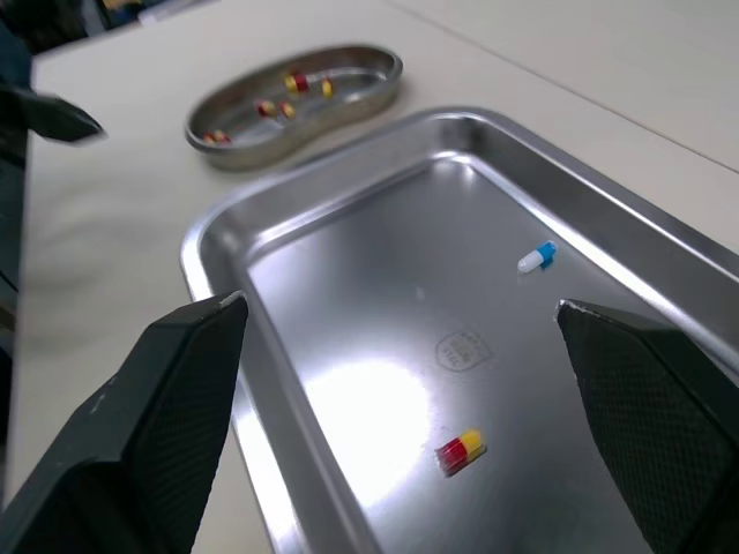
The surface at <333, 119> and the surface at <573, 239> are 194 millimetres apart.
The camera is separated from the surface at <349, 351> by 219 millimetres.
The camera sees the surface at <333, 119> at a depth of 338 millimetres.
